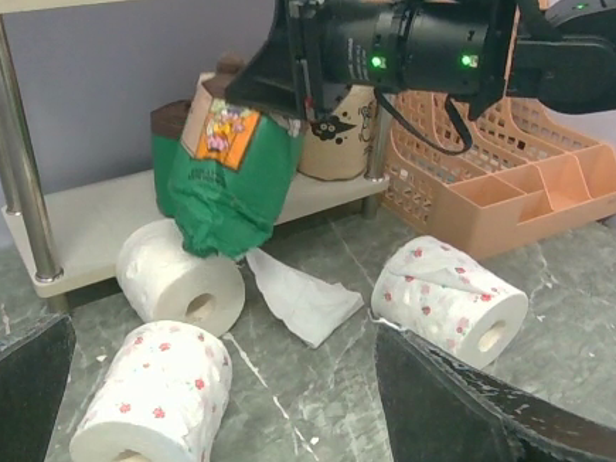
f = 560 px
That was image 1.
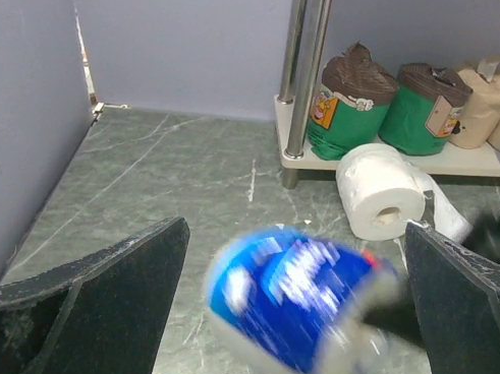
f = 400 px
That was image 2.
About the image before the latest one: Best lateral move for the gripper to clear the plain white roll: right.
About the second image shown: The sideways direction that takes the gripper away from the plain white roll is left.
